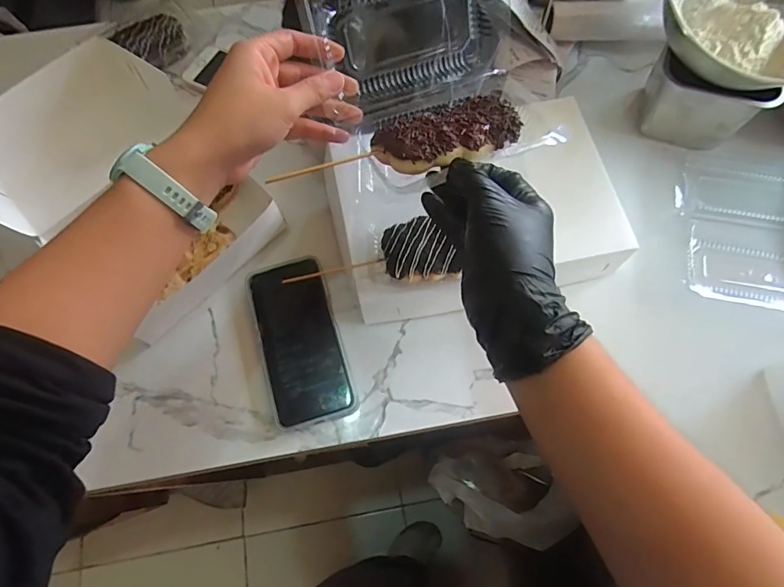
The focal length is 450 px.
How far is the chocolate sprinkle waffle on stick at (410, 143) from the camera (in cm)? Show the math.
Opposite edges: (266, 182), (517, 113)
True size parallel to the image plane ≈ 18.8 cm
Size in pixels = √((517 - 266)² + (182 - 113)²) = 260 px
Depth = focal length × true size / size in pixels = 450 × 18.8 / 260 = 32.5 cm
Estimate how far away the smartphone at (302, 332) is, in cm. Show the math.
Opposite edges: (279, 264), (319, 421)
True size parallel to the image plane ≈ 16.1 cm
Size in pixels = √((319 - 279)² + (421 - 264)²) = 162 px
Depth = focal length × true size / size in pixels = 450 × 16.1 / 162 = 44.7 cm
